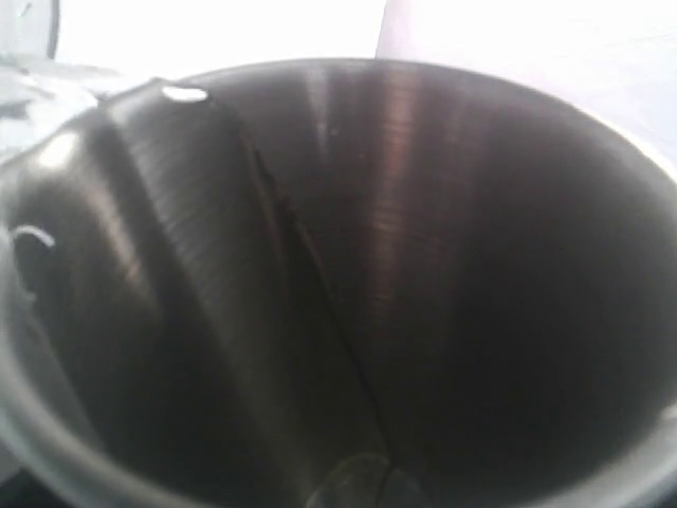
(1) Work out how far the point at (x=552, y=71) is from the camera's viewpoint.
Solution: About 735 millimeters
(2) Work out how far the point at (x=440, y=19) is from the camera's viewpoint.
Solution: About 876 millimeters
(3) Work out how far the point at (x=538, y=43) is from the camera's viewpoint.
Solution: About 760 millimeters
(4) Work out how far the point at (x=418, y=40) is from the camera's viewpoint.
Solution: About 880 millimeters
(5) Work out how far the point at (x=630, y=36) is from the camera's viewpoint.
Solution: About 683 millimeters
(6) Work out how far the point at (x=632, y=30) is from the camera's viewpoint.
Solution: About 684 millimeters
